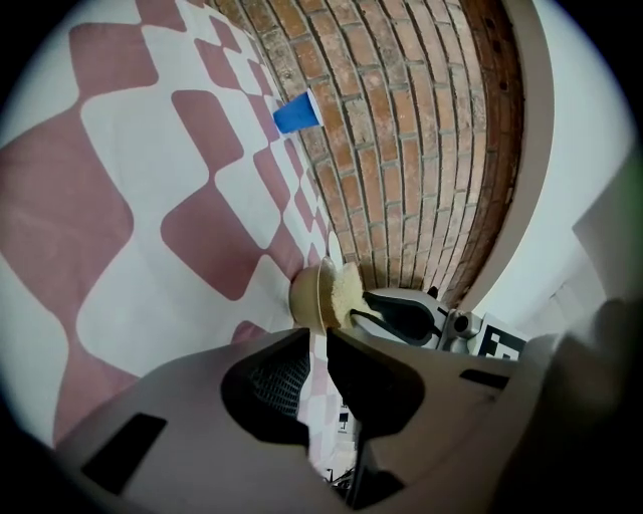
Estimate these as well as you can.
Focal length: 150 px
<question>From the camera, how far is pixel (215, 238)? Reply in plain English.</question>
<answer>4.2 in.</answer>
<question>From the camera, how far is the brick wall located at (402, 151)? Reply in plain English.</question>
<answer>13.1 in.</answer>
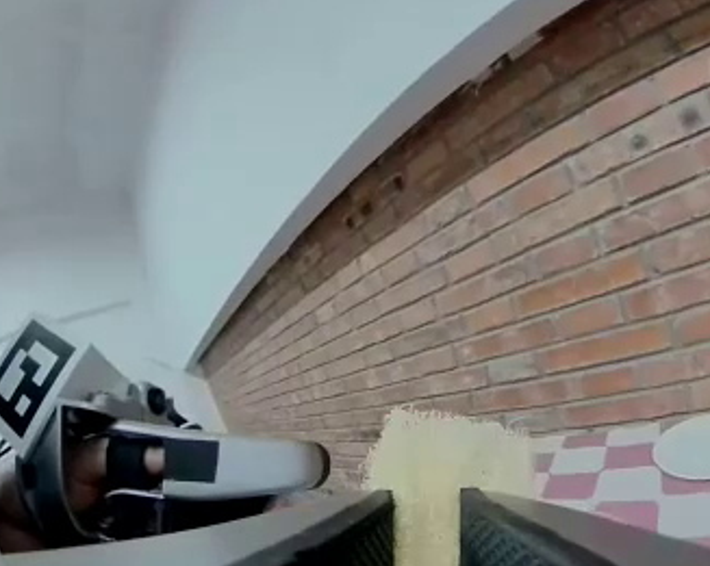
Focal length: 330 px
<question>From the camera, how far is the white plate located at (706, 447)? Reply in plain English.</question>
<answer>10.1 in.</answer>
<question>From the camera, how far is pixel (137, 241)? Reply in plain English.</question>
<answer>118.8 in.</answer>
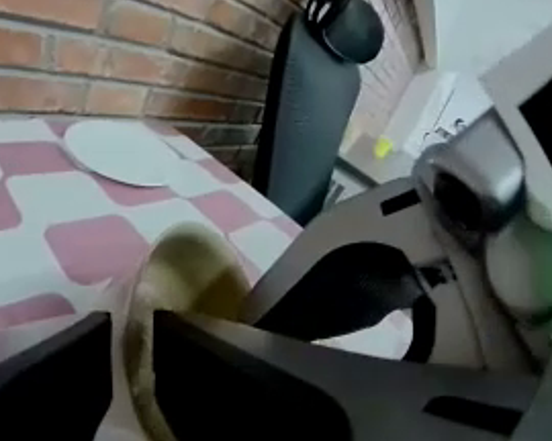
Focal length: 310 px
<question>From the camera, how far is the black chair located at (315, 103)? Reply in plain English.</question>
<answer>25.5 in.</answer>
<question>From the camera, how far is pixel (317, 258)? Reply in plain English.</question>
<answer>5.6 in.</answer>
